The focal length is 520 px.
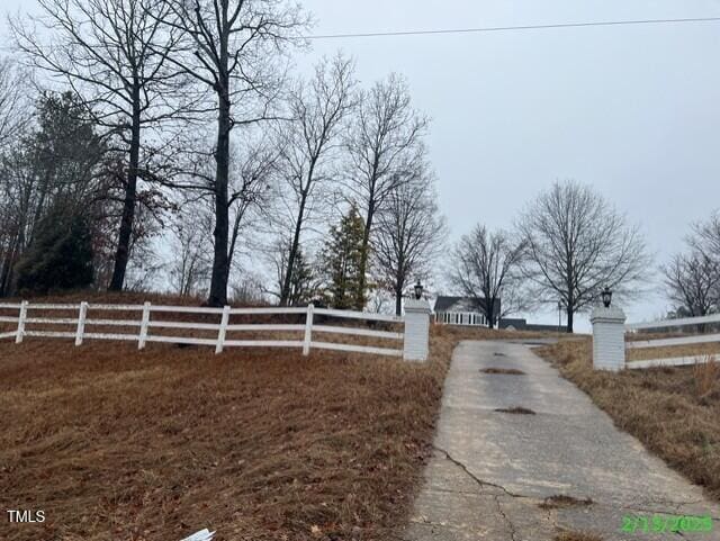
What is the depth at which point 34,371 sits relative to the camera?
10594 mm

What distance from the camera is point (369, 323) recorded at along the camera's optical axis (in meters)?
19.9

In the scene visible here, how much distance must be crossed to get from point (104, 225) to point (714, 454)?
19.1 metres

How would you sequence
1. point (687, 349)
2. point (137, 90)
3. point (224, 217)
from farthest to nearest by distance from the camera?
point (137, 90) > point (224, 217) > point (687, 349)

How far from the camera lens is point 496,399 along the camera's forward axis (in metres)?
8.26

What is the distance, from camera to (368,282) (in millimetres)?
25750

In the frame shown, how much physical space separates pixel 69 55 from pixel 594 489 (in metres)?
18.1

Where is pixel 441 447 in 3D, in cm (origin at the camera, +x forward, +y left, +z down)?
(592, -93, 202)

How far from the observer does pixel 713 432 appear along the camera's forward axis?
588cm

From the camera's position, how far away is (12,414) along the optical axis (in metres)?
7.73

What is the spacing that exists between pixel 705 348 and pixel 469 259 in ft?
109

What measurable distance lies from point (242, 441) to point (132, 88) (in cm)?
1647

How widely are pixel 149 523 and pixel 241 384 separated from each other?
430cm

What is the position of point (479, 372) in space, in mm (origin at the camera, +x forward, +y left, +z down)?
(10641, -2467, 2108)

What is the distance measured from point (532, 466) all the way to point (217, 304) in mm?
10831

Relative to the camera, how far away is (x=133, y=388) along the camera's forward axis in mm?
8500

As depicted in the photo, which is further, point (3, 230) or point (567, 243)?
point (567, 243)

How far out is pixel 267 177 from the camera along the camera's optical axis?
22375 millimetres

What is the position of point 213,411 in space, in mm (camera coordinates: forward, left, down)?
(7211, 2049, 1962)

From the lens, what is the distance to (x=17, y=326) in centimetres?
1586

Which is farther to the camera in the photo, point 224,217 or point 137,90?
point 137,90

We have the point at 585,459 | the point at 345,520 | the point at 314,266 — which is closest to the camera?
the point at 345,520

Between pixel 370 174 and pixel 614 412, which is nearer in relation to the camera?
pixel 614 412
